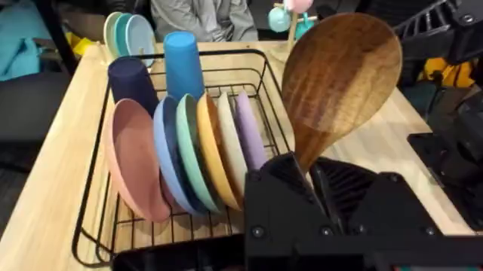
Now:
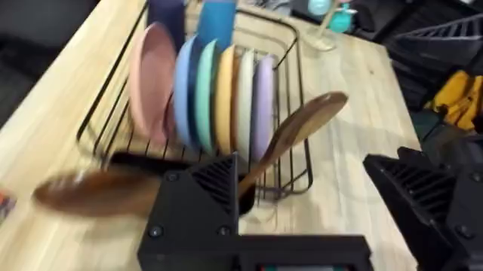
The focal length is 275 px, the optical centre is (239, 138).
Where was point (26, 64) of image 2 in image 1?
[18, 163]
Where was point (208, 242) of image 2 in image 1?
on the gripper
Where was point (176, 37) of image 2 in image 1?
[147, 101]
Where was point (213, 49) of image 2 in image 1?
[185, 105]
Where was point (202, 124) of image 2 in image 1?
[198, 184]
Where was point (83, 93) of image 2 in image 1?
[71, 186]
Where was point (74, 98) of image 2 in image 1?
[62, 195]
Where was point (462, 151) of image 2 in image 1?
[476, 123]
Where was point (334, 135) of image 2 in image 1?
[338, 144]
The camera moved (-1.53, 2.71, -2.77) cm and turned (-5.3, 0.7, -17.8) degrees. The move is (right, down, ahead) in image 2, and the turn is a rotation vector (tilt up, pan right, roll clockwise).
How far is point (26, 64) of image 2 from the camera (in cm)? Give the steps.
Match in image 1: (18, 163)
Lens distortion: small
With the camera's turn undone = (18, 163) rotated by (5.3, -0.7, 17.8) degrees = (18, 68)
Parallax in x = 18 - 26 = -8 px, too small to triangulate
Depth by eye ≈ 130.3 cm
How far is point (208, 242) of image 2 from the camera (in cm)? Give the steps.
Match in image 1: it moves with the camera, so can't triangulate
Depth by eye ≈ 10.1 cm
